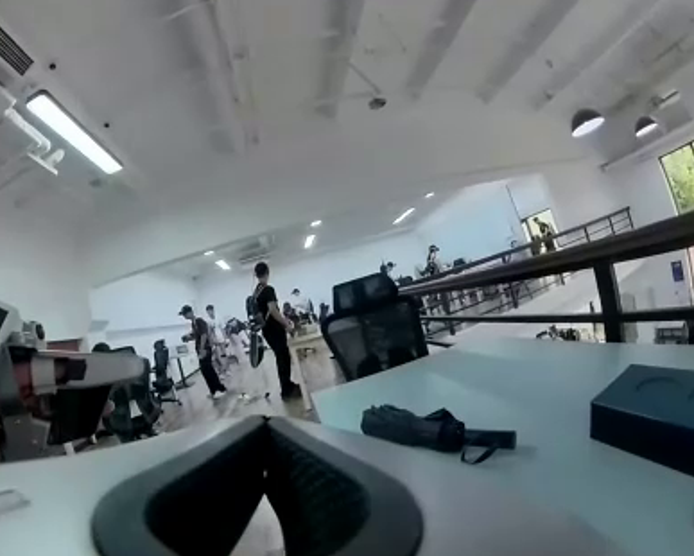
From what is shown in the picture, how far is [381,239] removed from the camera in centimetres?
590.6

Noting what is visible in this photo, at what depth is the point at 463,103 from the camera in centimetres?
443.7

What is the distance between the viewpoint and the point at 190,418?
2866mm

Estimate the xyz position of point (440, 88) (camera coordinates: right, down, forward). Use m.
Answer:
(1.560, -2.844, 3.766)

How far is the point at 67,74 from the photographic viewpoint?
1.14 meters

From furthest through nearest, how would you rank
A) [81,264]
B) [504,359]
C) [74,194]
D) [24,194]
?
1. [81,264]
2. [74,194]
3. [24,194]
4. [504,359]

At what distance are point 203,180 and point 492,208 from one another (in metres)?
5.71

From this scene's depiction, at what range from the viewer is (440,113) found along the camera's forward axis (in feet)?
13.96

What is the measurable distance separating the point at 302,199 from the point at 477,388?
315.8 centimetres

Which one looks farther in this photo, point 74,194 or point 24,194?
point 74,194

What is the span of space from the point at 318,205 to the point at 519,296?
3.54 meters

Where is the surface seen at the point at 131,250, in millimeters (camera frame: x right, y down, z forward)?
(-2785, -399, 2799)

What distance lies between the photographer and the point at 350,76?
2.99 meters

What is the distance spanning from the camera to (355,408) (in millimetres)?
791

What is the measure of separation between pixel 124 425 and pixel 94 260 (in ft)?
7.94

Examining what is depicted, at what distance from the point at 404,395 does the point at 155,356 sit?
4196 mm

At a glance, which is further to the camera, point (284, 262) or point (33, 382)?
point (284, 262)

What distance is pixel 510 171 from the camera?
14.650ft

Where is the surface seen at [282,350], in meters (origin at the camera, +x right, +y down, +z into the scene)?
(-0.773, 0.907, 3.207)

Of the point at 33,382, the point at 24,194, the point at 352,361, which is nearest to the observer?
the point at 33,382

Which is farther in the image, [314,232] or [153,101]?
[314,232]

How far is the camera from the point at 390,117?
13.141ft

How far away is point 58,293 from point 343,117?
4629 mm
